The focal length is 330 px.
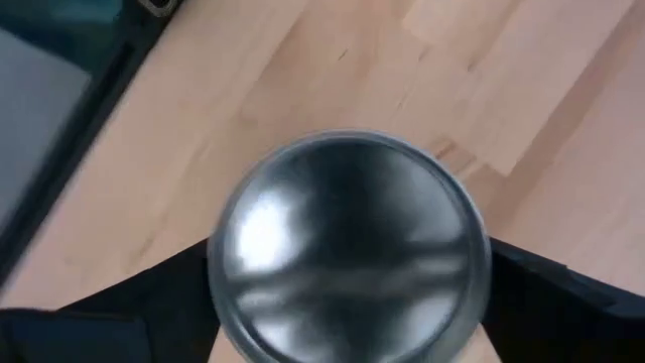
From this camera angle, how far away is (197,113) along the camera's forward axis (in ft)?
0.573

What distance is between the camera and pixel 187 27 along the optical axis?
6.81 inches

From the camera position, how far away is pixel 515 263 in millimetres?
78

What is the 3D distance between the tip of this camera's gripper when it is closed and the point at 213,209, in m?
0.096

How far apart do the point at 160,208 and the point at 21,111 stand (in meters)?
0.094

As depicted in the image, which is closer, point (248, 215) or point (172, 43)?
point (248, 215)

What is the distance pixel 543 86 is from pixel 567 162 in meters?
0.041

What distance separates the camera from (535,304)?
0.235ft

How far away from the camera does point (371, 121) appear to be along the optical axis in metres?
0.169

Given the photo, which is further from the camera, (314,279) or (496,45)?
(496,45)

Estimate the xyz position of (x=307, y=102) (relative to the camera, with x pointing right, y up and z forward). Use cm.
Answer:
(-0.7, 4.2, 17.1)

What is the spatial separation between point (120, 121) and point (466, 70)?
7.28 inches

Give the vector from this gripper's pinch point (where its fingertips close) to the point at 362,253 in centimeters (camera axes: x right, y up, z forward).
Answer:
(-0.1, 0.2, -3.4)

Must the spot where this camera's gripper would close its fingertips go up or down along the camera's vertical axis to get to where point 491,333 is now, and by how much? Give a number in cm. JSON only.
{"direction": "down", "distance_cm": 2.2}

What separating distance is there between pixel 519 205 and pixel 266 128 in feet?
0.448

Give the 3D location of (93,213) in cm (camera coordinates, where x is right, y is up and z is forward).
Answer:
(-12.7, -1.7, 18.1)

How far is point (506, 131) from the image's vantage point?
0.165 meters

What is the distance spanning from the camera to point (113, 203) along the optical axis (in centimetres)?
18.0

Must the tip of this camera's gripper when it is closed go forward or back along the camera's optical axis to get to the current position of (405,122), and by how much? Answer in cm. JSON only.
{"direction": "forward", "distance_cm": 5.9}

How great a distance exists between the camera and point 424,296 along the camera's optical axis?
0.075 metres

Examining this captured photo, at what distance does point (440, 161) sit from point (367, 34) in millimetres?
75

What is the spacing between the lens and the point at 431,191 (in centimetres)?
7.7

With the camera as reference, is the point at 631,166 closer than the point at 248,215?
No

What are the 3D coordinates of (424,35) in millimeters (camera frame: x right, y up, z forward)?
(53, 75, 166)

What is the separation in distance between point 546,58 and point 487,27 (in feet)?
0.110
